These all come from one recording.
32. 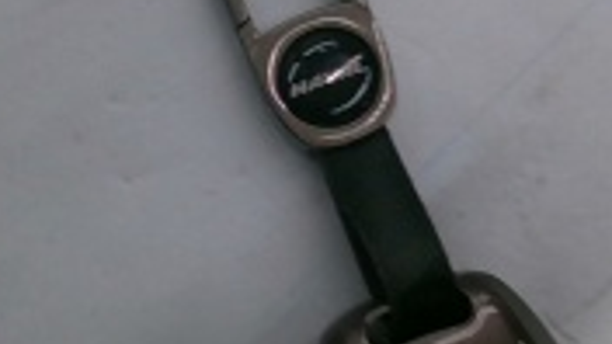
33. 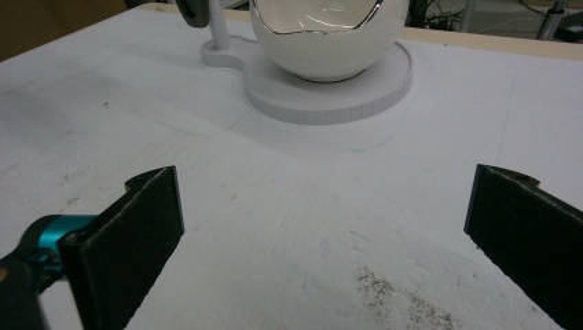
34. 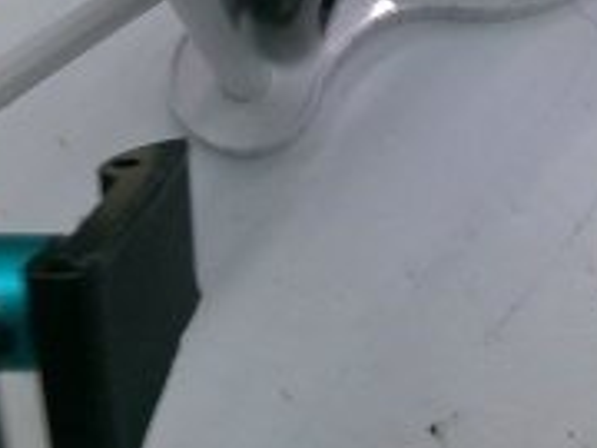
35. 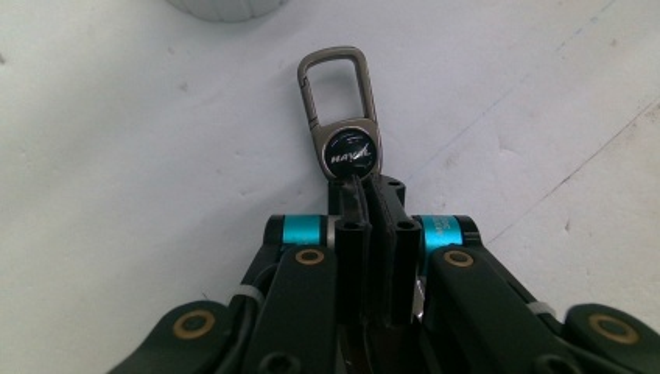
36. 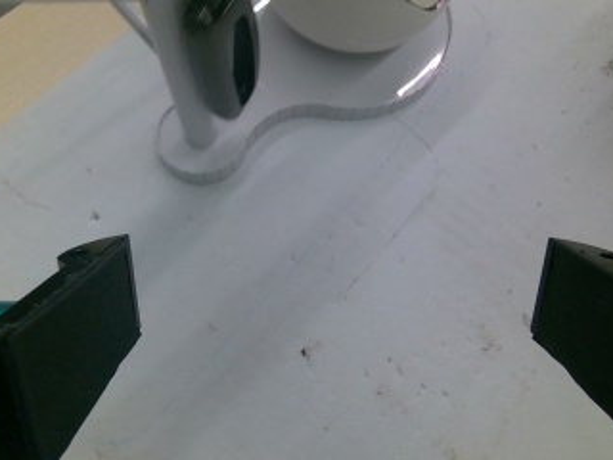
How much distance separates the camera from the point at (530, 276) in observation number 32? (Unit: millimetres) 127 millimetres.
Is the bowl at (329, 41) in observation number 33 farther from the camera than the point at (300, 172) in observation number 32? Yep.
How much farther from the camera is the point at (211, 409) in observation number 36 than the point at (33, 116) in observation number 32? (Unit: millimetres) 113 millimetres.
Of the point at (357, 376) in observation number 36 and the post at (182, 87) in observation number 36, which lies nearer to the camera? The post at (182, 87) in observation number 36.
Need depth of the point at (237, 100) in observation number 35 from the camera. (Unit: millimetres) 110 millimetres.
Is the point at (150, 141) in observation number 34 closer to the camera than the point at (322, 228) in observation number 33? Nope.
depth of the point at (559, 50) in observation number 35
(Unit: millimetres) 116 millimetres.
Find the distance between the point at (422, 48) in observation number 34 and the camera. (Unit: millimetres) 282 millimetres.
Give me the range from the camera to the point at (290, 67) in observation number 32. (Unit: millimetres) 117 millimetres.
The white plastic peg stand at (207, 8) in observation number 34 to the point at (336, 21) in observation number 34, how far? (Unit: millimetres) 99 millimetres.
